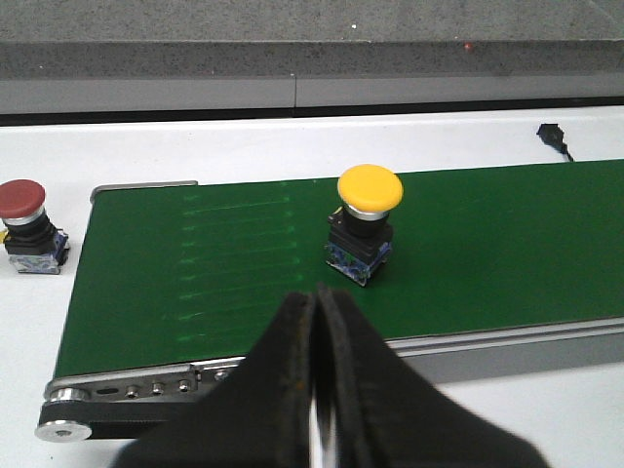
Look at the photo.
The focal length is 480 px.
- the yellow button at column 369, row 187 breadth (cm): 4
- the red button at column 22, row 195 camera depth (cm): 35
- farther target (the black plug, the yellow button at column 369, row 187): black plug
